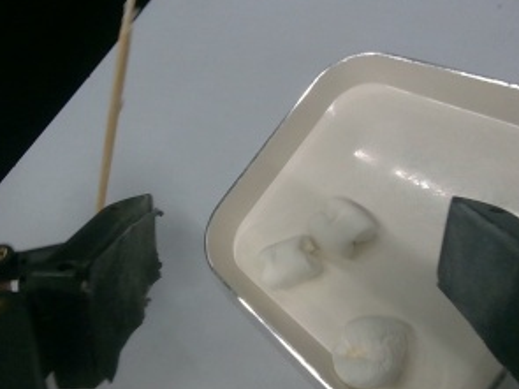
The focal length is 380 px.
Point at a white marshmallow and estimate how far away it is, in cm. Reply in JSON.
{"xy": [370, 349], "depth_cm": 15.2}
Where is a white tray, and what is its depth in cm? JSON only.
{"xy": [407, 132], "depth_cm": 19.8}
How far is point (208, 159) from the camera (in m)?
0.27
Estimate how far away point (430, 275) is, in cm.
16.5
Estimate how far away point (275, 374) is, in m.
0.18
